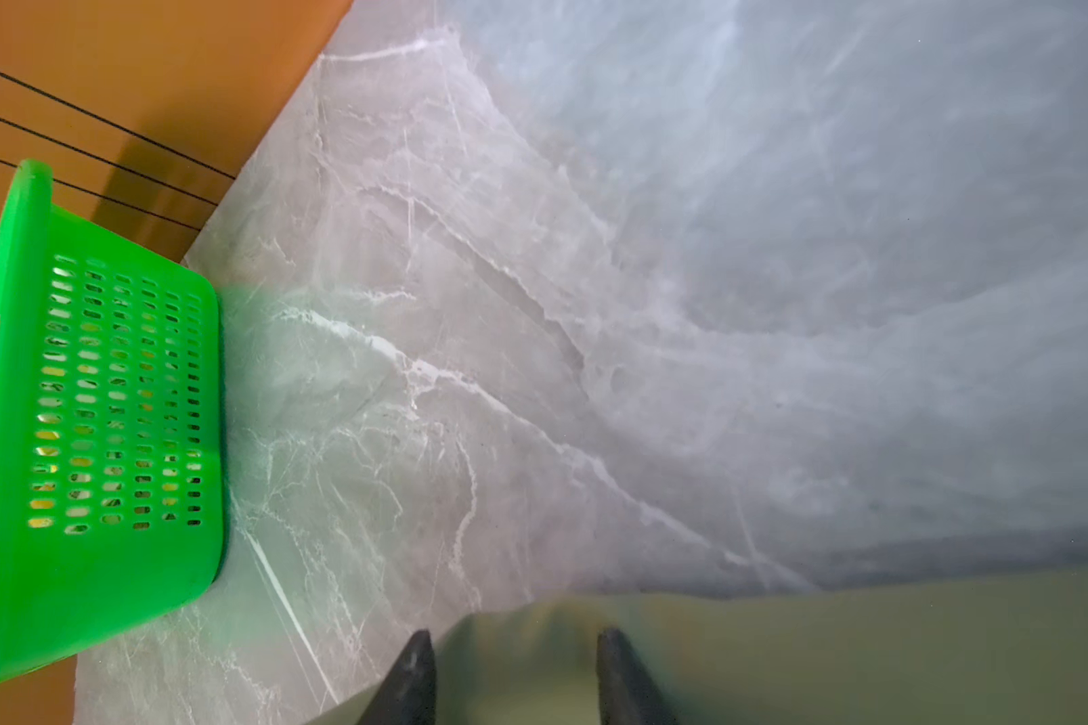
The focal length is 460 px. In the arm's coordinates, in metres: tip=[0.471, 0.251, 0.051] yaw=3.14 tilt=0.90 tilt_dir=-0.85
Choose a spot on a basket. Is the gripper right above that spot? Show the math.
Basket: at (82, 526)
Going straight down, the gripper lands at: (588, 615)
Offset right in the image: about -0.216 m
Offset up in the image: about 0.014 m
Image right, in the arm's axes = (cos(yaw), sin(yaw)) = (cos(3.14), sin(3.14)) = (-1.000, 0.002)
Image up, in the arm's axes = (-sin(yaw), cos(yaw)) = (-0.002, -1.000)
Move = offset right * image right + offset up * image up = -0.216 * (-1.000, 0.002) + 0.014 * (-0.002, -1.000) = (0.216, -0.014) m
New position = tip + move = (0.471, 0.251) + (0.216, -0.014) = (0.687, 0.237) m
Distance to move = sqrt(0.216^2 + (-0.014)^2) = 0.216 m
Lined up (within 0.02 m)? 0.216 >= 0.02, so no
